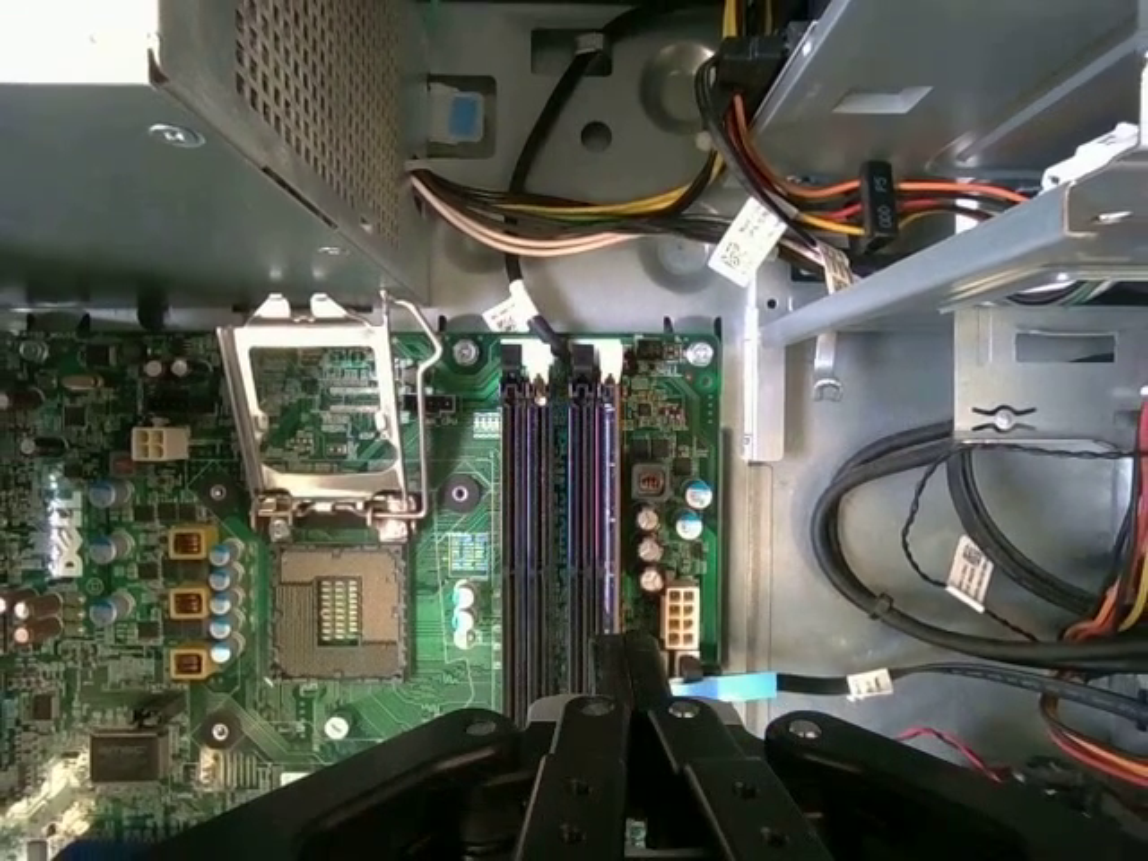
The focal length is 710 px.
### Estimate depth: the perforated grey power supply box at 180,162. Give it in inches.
Somewhere near 4 inches.

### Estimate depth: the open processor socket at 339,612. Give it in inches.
Somewhere near 9 inches.

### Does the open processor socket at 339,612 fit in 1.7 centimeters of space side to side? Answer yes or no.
no

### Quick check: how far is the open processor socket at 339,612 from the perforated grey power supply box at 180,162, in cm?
The distance is about 15 centimeters.

